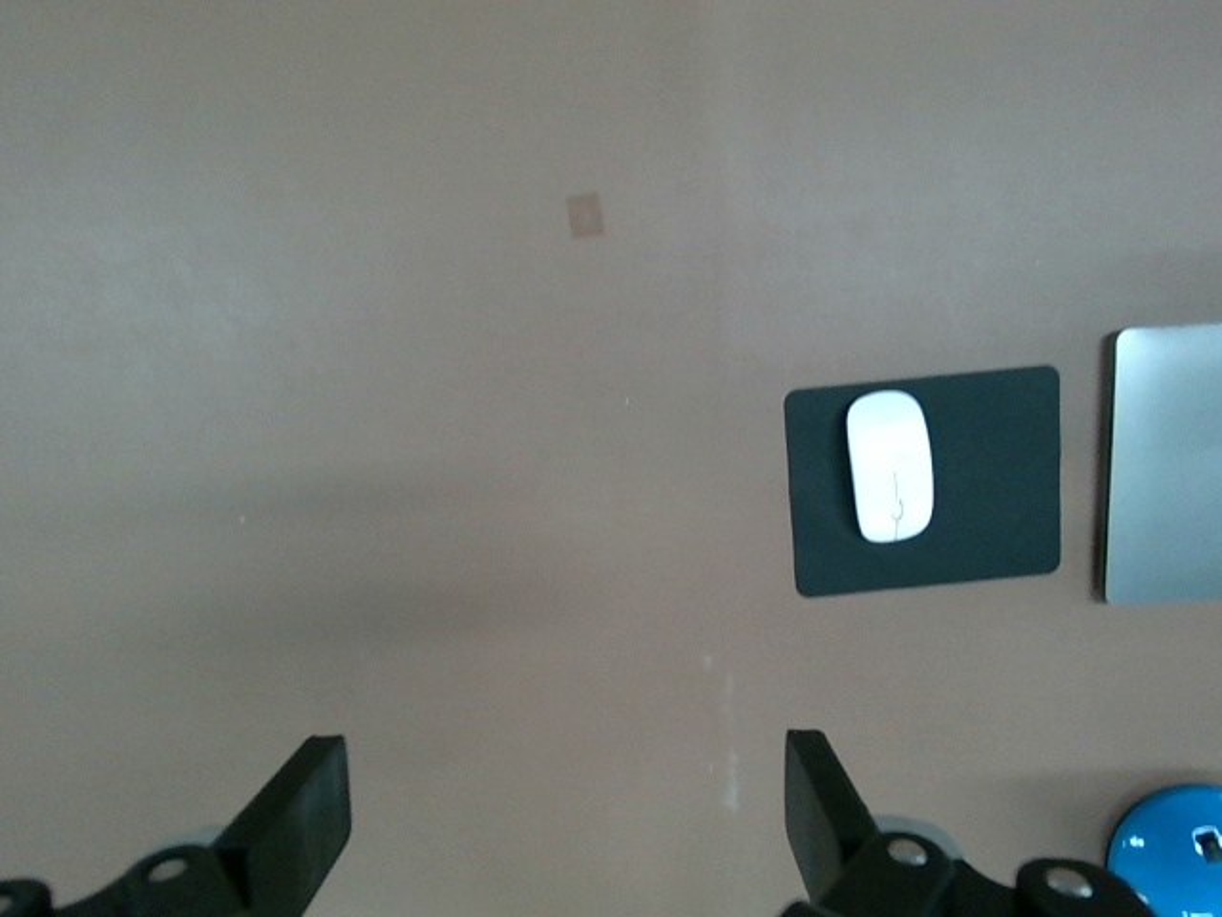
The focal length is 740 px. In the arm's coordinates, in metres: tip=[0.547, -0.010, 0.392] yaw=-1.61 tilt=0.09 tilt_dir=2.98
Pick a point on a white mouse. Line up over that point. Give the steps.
White mouse: pixel (888, 434)
Where the gripper would land: (608, 457)
Error right in the picture ~ 0.206 m
Error up in the picture ~ 0.016 m
Picture right, in the arm's axes = (cos(yaw), sin(yaw)) = (cos(-1.61), sin(-1.61)) = (-0.039, -0.999)
Picture up, in the arm's axes = (-sin(yaw), cos(yaw)) = (0.999, -0.039)
Move = error right * picture right + error up * picture up = 0.206 * (-0.039, -0.999) + 0.016 * (0.999, -0.039) = (0.008, -0.206) m
New position = tip + move = (0.547, -0.010) + (0.008, -0.206) = (0.555, -0.216) m
Distance to move = sqrt(0.008**2 + (-0.206)**2) = 0.206 m
Lined up already (within 0.02 m)? 0.206 >= 0.02, so no
